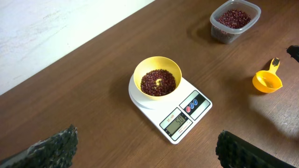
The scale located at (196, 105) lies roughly 331 mm from the fingertips.
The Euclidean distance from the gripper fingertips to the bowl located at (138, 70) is 313 mm.
